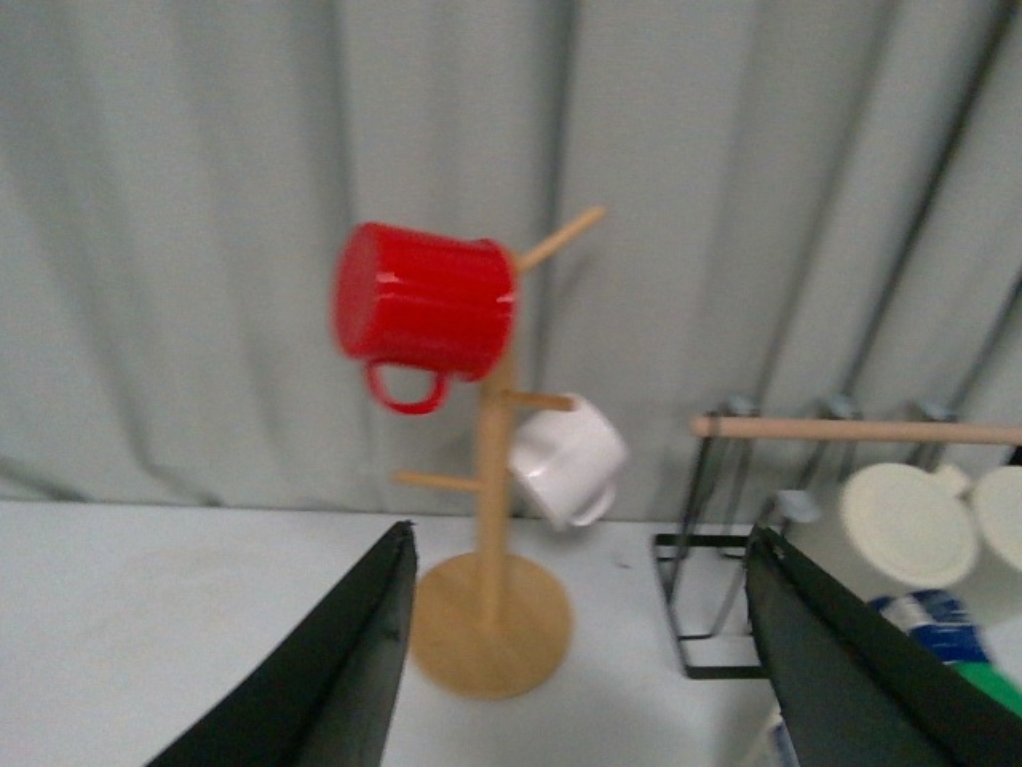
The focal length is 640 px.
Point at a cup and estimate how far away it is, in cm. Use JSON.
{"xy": [569, 454], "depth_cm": 39.9}
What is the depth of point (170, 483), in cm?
54.1
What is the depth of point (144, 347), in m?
0.453
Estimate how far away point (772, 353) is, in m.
0.450
